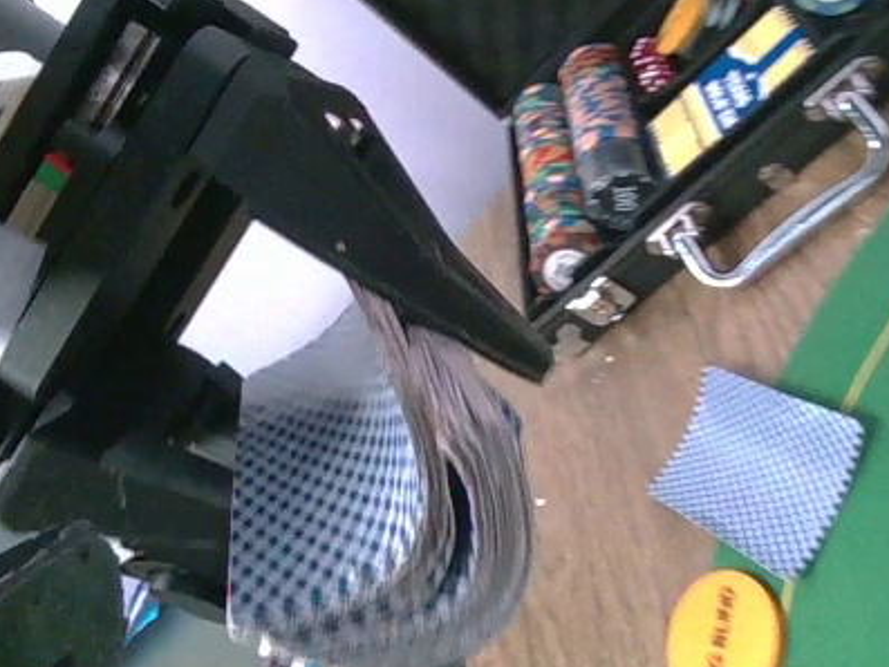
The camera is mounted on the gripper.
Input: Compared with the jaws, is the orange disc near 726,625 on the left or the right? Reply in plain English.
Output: From the hand's current position, the orange disc near 726,625 is to the right.
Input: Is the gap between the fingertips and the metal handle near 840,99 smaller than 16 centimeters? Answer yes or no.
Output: No
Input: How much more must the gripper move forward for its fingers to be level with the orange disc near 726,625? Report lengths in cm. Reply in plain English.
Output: Projected onto the approach axis, the distance from the fingertips to the orange disc near 726,625 comes to 15.4 centimeters.
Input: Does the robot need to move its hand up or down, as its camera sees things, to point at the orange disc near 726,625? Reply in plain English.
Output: Pointing the TCP at the orange disc near 726,625 means moving it in the image down.
